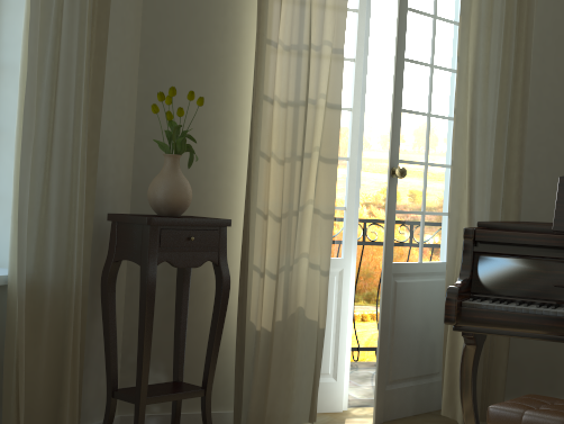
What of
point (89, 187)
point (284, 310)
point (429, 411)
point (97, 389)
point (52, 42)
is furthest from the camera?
point (429, 411)

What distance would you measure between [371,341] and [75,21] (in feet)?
31.9

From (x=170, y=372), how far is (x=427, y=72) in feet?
7.44

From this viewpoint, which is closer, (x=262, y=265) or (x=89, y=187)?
(x=89, y=187)

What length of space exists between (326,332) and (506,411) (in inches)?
94.1

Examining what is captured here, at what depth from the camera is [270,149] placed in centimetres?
509

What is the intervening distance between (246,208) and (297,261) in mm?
410

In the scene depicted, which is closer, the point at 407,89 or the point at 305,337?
the point at 305,337

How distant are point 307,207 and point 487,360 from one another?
4.62ft

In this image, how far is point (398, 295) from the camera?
569 cm

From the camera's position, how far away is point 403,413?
19.0 feet

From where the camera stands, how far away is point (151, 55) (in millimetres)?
5052

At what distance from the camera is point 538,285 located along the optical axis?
13.9 ft

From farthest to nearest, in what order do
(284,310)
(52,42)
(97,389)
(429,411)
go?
(429,411) > (284,310) > (97,389) > (52,42)

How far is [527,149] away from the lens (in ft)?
19.4

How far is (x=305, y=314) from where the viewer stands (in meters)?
5.30

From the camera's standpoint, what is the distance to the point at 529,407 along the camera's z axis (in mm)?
3495

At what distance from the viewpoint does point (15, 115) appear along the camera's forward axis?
14.5 feet

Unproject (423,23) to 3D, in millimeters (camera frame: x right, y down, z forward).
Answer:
(821, -1099, 5745)

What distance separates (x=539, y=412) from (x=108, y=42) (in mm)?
2652

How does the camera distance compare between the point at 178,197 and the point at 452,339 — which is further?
the point at 452,339

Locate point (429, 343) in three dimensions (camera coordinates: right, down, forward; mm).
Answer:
(884, 785, 5942)

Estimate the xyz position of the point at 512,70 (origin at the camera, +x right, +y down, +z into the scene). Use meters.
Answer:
(1.33, -0.82, 5.67)
